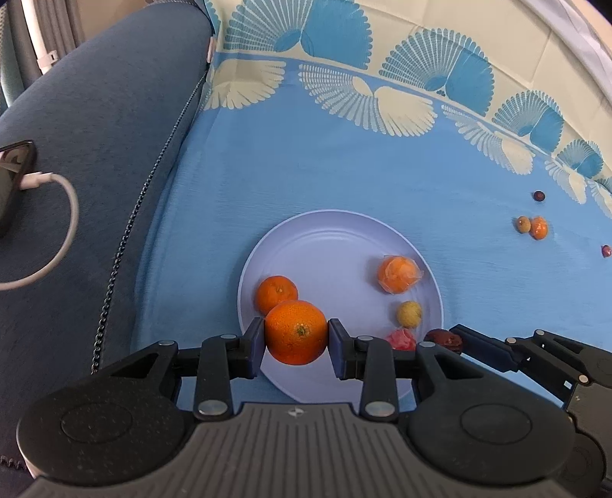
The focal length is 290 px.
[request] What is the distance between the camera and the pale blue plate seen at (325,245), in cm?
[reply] 29.4 cm.
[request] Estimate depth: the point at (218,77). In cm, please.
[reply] 41.8 cm from the camera.
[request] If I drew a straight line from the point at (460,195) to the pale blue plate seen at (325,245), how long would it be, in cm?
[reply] Roughly 25.0 cm in a straight line.
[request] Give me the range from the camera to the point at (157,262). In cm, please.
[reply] 25.5 cm, roughly.
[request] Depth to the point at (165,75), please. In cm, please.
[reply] That's 26.7 cm.
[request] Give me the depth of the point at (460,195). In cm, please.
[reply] It's roughly 37.9 cm from the lens.
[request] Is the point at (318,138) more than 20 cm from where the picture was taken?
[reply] yes
